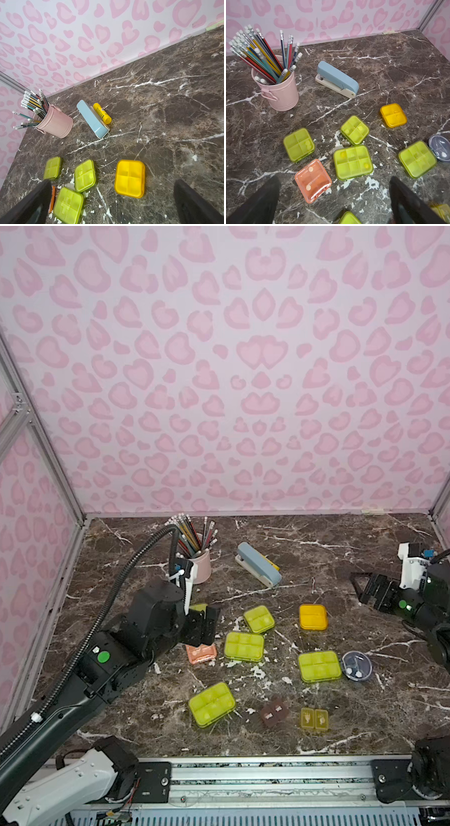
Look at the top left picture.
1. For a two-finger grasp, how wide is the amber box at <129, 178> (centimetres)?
7.1 centimetres, roughly.
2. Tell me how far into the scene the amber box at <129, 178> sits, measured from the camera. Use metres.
Estimated at 0.287 metres.
